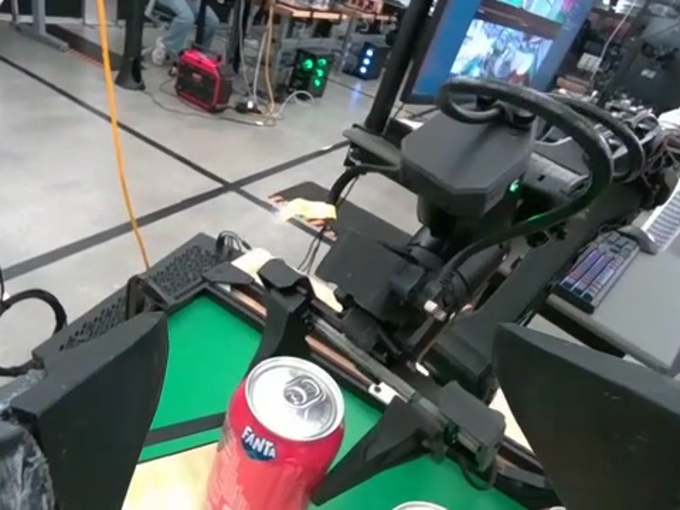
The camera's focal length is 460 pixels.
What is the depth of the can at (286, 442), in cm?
23.6
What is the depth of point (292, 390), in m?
0.241
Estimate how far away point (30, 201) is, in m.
2.228
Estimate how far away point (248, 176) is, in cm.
303.4
